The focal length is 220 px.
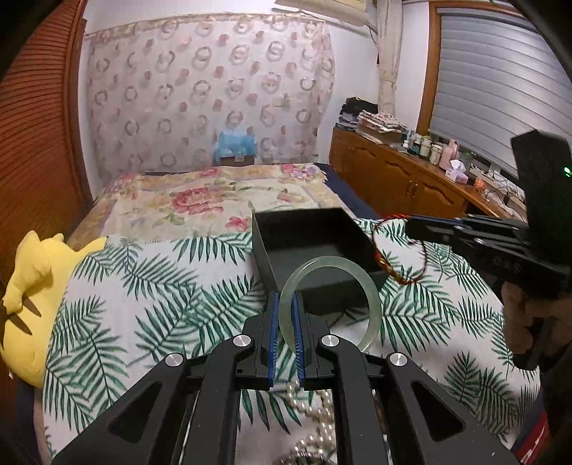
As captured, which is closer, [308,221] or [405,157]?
[308,221]

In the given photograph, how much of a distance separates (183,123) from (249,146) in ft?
2.127

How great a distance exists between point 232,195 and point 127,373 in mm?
991

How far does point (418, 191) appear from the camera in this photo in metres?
1.247

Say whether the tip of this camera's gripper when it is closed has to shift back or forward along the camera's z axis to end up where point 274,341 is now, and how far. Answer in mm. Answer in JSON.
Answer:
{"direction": "back", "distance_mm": 48}

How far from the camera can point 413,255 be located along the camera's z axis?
0.331 metres

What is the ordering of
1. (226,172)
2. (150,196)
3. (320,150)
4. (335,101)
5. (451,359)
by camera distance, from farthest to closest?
(320,150)
(335,101)
(226,172)
(150,196)
(451,359)

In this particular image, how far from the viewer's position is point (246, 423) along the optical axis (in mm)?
135

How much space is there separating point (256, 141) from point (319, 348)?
82.39 inches

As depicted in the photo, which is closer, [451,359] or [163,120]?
[451,359]

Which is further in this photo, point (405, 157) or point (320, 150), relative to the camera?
point (320, 150)

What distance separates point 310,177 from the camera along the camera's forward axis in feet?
4.373

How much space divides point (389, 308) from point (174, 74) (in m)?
2.086

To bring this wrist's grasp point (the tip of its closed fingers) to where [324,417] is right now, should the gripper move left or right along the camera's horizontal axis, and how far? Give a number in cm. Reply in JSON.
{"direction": "right", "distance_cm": 3.4}

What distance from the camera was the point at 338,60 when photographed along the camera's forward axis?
1.547 m

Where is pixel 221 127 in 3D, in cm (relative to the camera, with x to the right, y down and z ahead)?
(-58.0, -104.5, 171.9)

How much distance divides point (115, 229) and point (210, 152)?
1369mm

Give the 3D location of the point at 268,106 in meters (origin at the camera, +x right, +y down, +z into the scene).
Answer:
(-0.158, -1.251, 1.718)

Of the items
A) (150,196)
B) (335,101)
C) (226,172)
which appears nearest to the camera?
(150,196)

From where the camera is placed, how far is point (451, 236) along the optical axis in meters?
0.126

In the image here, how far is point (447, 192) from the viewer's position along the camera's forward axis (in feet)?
3.388

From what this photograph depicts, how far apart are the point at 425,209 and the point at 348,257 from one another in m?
1.247

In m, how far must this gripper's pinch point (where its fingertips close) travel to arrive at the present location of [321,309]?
0.101

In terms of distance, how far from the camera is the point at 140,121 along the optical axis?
1.376 meters

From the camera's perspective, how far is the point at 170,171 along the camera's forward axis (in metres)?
1.771

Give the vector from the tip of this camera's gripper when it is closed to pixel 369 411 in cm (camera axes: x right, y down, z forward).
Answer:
(2.4, 1.3, -8.5)

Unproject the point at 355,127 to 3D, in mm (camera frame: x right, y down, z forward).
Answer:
(656, -1086, 1787)
